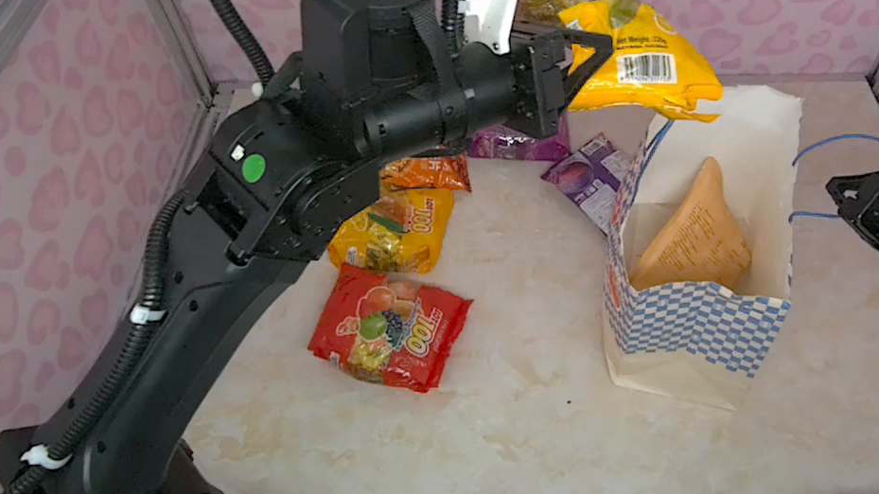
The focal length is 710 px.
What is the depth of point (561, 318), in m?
0.959
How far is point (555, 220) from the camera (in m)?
1.054
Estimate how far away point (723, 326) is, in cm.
74.0
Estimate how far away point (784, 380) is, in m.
0.900
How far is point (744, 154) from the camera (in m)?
0.942
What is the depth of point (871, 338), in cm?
93.7
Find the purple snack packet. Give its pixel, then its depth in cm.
(594, 175), 106.7 cm
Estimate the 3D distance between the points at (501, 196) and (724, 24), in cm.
47.9
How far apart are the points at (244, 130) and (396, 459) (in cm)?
59.6
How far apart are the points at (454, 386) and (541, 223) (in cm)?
26.9
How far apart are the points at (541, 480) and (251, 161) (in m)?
0.614
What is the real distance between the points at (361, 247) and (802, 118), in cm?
58.2
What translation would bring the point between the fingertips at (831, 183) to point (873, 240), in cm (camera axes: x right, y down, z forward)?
-0.1, 4.8, -8.7
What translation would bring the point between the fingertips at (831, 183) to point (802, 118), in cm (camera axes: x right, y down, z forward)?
0.4, -7.0, 7.9
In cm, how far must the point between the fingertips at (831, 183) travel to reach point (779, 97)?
15.0
